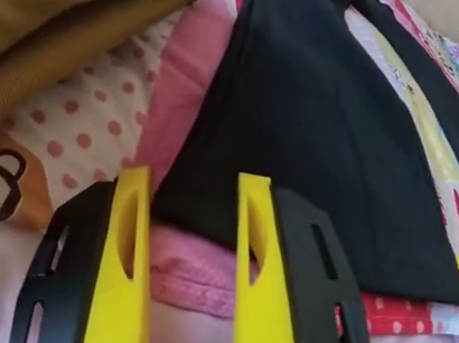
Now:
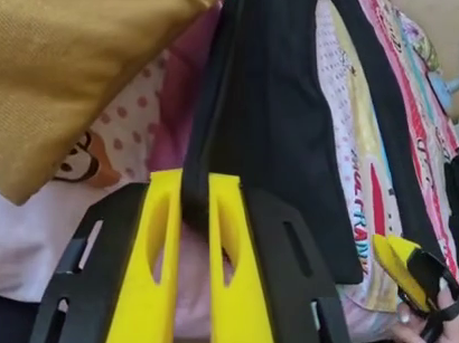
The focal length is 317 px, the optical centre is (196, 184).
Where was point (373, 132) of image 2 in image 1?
[447, 154]
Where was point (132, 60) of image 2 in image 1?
[42, 6]
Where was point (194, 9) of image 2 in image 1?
out of view
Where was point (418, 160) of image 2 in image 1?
out of view
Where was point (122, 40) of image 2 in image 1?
out of view
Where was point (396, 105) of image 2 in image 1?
out of view
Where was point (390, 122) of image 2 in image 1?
out of view
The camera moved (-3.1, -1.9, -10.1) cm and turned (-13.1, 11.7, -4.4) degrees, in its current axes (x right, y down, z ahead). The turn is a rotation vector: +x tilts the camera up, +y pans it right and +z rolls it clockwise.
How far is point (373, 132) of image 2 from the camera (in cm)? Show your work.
Match in image 1: (447, 154)
Lens distortion: too large to triangulate
Depth ~ 57.1 cm
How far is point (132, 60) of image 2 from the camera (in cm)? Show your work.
Match in image 1: (42, 6)
Lens distortion: too large to triangulate
Depth ~ 16.7 cm
